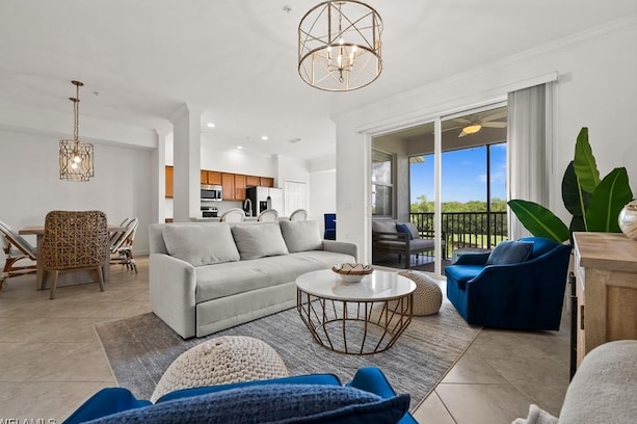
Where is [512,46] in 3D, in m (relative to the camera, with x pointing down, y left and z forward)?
(-1.76, -2.07, 3.02)

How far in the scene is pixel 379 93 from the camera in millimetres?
4186

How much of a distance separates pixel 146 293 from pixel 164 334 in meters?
1.42

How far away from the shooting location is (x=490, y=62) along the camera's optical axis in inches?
132

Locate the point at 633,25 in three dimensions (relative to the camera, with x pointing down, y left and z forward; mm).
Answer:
(-1691, -2858, 2578)

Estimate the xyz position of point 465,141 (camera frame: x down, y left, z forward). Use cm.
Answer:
(-117, -245, 471)

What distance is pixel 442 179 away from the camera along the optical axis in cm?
401

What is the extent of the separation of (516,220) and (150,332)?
3.76m

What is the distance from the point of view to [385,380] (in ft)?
2.34

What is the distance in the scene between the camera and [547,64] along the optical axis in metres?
3.02

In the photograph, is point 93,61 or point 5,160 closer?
point 93,61

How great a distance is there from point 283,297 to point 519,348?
1869 mm

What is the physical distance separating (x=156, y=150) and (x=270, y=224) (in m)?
4.24

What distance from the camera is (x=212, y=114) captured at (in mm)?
5042

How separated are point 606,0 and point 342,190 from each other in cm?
358

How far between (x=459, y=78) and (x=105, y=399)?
14.2 feet

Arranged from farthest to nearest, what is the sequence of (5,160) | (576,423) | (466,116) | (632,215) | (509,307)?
(5,160) → (466,116) → (509,307) → (632,215) → (576,423)

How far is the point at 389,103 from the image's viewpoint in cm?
437

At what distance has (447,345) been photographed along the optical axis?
199cm

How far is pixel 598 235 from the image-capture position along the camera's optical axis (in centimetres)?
133

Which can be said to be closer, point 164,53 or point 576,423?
point 576,423

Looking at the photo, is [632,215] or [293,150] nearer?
[632,215]

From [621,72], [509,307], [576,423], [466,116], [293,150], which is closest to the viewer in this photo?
[576,423]
